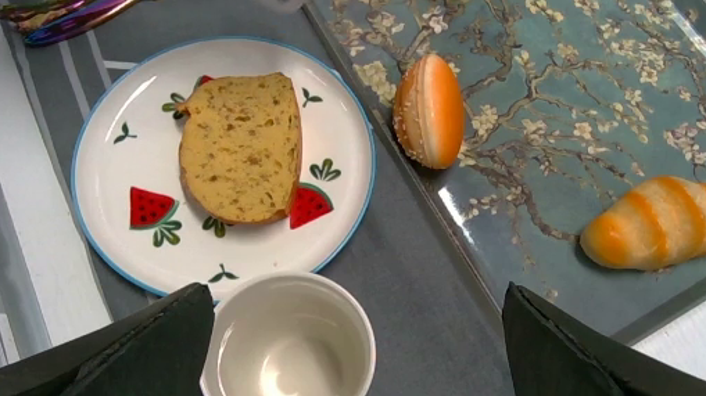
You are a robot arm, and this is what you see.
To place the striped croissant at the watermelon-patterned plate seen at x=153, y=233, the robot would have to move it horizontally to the left in the image.
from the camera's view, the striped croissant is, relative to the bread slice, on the right.
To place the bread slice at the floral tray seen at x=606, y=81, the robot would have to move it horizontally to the right in the image.
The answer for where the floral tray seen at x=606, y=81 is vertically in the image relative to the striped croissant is up.
